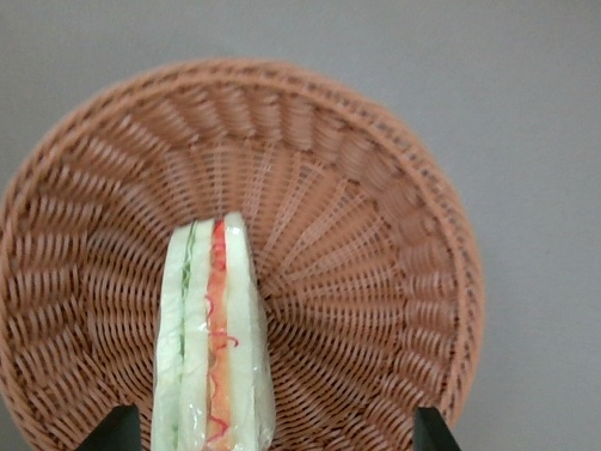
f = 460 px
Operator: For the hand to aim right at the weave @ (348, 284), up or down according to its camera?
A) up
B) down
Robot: A
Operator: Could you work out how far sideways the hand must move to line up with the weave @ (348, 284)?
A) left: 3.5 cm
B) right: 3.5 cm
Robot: B
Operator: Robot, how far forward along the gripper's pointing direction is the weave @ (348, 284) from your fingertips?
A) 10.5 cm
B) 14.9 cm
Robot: B
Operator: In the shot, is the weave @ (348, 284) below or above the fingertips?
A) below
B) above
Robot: B
